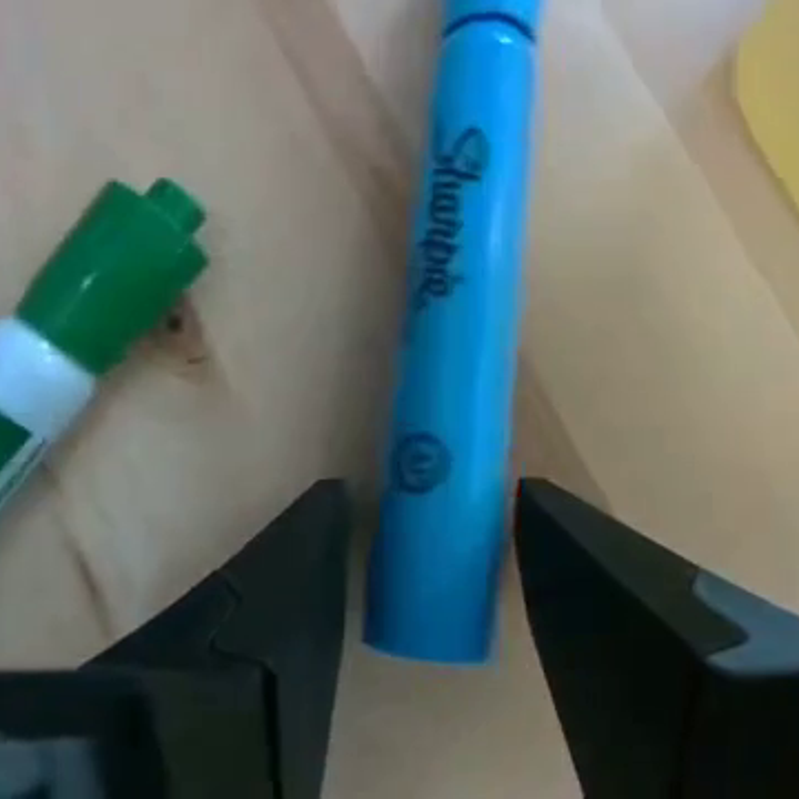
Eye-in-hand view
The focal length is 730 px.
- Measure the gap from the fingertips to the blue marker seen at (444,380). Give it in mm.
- I estimate 24 mm.
